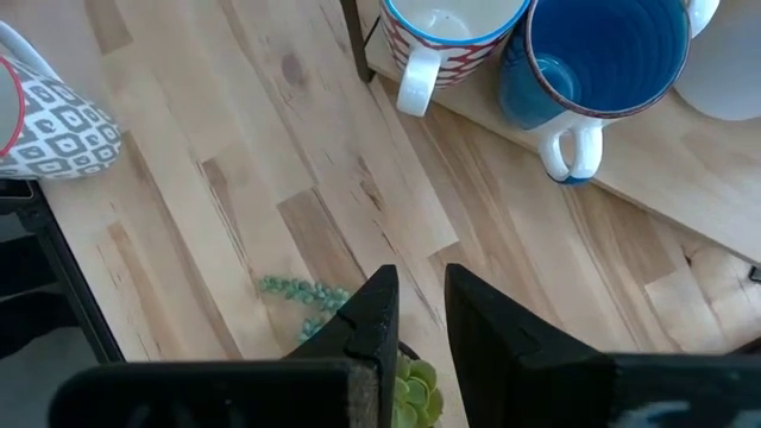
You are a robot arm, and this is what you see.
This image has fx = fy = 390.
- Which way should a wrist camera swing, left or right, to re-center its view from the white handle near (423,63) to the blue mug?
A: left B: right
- B: right
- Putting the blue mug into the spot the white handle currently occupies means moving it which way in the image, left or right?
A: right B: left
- B: left
